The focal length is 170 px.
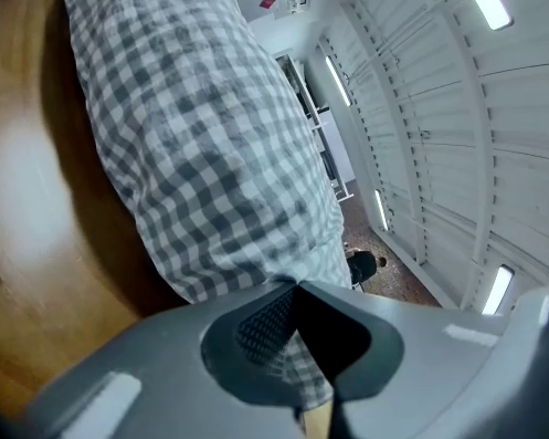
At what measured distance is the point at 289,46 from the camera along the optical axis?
234.9cm

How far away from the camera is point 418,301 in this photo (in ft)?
7.856

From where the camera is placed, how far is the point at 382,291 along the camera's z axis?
2.934 m

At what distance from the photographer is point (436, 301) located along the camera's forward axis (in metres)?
2.181

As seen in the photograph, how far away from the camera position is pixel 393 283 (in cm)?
295.8
